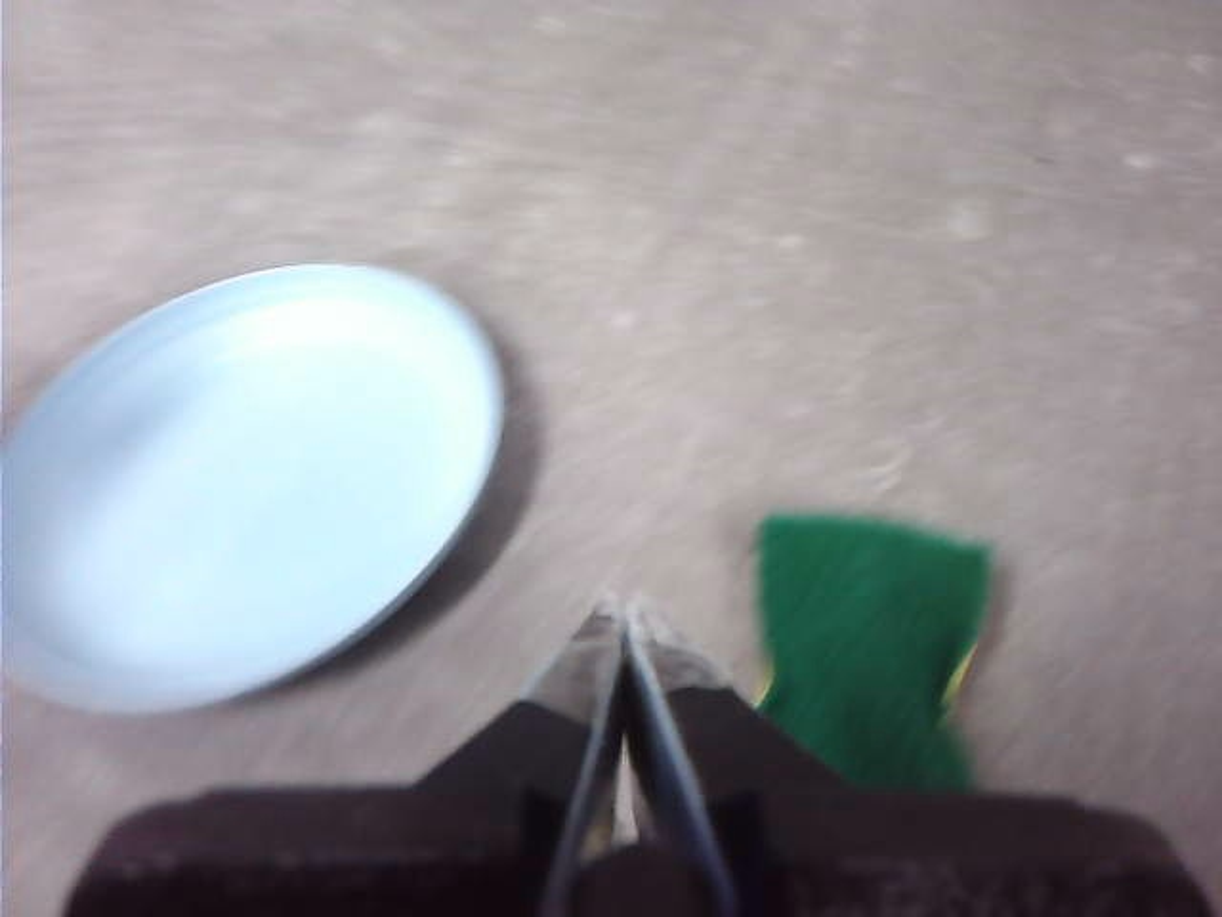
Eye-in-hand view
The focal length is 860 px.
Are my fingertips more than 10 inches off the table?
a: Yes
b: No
b
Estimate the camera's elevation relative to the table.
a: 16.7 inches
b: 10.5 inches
b
